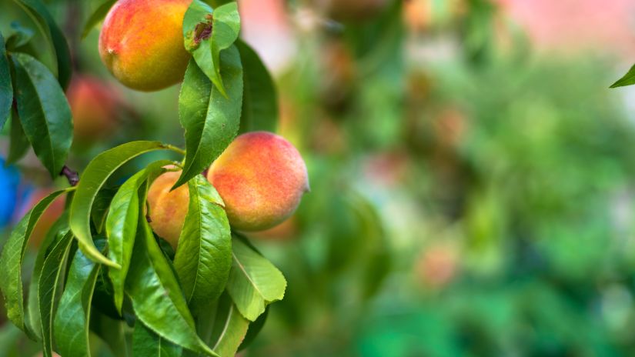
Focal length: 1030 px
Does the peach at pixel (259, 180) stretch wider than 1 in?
Yes.
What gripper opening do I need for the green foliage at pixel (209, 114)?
1.3 in.
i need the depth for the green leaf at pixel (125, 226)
20.1 in.
